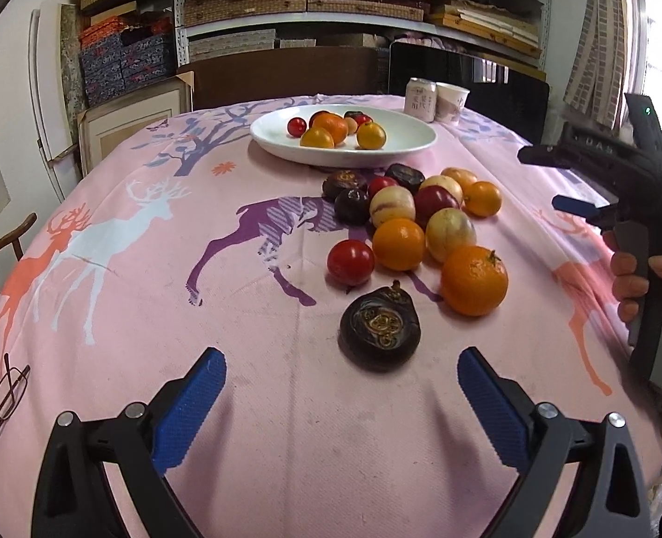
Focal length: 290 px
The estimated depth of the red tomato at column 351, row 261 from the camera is 175 millimetres.
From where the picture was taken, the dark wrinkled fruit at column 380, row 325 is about 141 millimetres away.
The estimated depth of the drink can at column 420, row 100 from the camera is 470 millimetres.
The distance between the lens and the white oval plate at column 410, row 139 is 373 millimetres.
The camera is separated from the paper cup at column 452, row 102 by 466 millimetres.
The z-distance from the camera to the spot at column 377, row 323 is 142 millimetres.
